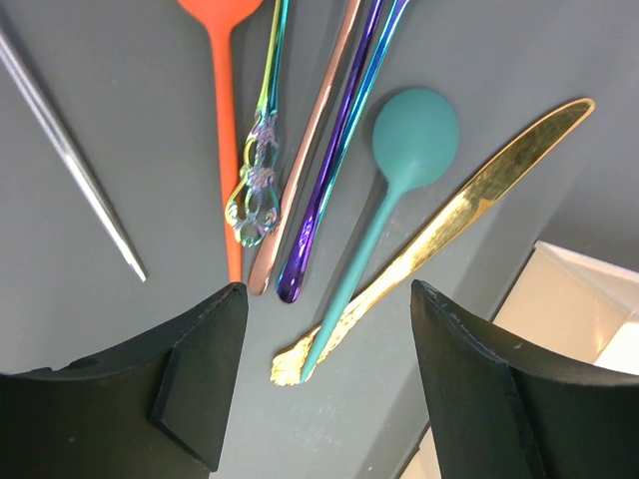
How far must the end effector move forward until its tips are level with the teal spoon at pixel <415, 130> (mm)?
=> About 71 millimeters.
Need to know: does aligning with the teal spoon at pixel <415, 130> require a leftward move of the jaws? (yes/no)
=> No.
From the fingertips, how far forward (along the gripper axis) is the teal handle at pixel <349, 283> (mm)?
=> About 35 millimeters.
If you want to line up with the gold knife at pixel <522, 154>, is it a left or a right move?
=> Right.
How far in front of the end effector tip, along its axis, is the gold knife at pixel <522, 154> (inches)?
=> About 3.0 inches.
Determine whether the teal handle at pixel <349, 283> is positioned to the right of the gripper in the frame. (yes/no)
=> Yes.
